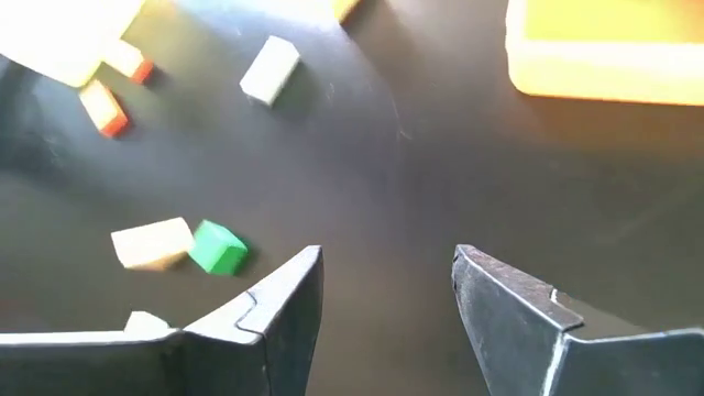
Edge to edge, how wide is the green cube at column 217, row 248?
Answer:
0.047 m
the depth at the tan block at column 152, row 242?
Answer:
0.333 m
